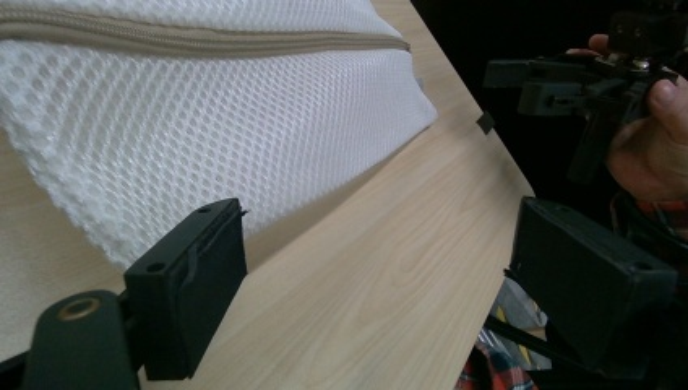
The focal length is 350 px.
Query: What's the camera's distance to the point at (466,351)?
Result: 9 inches
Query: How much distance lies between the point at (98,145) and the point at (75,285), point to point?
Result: 2 inches
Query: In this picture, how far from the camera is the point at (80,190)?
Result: 5 inches
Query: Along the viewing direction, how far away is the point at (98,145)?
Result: 5 inches
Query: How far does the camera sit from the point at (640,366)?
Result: 3 inches
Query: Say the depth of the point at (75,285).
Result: 5 inches
